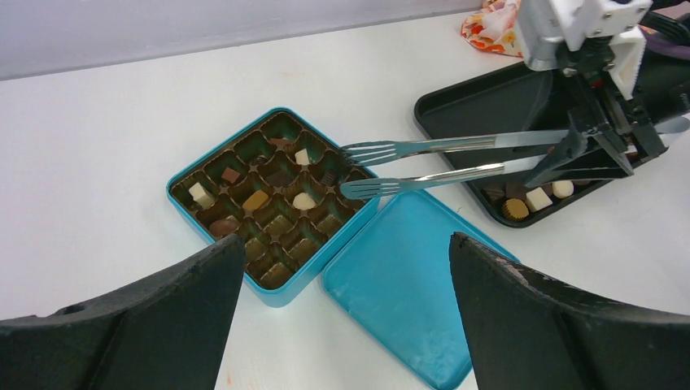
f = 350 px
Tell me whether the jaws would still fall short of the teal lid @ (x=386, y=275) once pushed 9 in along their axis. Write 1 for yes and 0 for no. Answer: 0
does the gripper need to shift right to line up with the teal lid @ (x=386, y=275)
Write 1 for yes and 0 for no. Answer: 1
